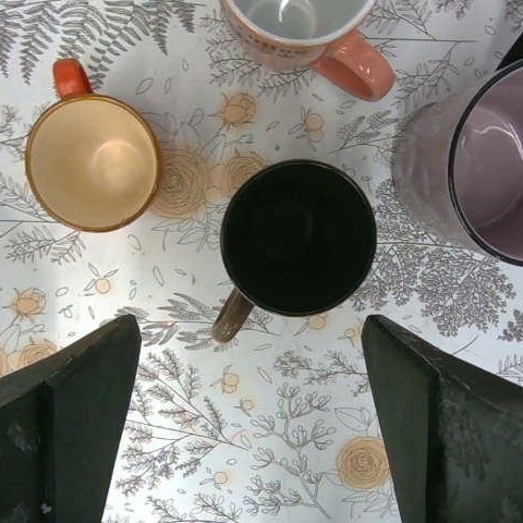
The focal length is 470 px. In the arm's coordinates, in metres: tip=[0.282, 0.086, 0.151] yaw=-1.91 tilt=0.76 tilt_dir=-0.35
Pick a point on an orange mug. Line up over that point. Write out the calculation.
Orange mug: pixel (93, 162)
Going straight down, the gripper lands at: (250, 294)
Gap right in the picture ≈ -0.088 m
Gap up in the picture ≈ 0.064 m
Picture right, in the arm's axes = (cos(yaw), sin(yaw)) = (cos(-1.91), sin(-1.91)) = (-0.333, -0.943)
Picture up, in the arm's axes = (-sin(yaw), cos(yaw)) = (0.943, -0.333)
Move = gap right × picture right + gap up × picture up = -0.088 × (-0.333, -0.943) + 0.064 × (0.943, -0.333) = (0.090, 0.062) m
New position = tip + move = (0.282, 0.086) + (0.090, 0.062) = (0.372, 0.148) m
Distance to move = √(0.090² + 0.062²) = 0.109 m
Lined up to begin with (within 0.02 m)? 0.109 ≥ 0.02, so no
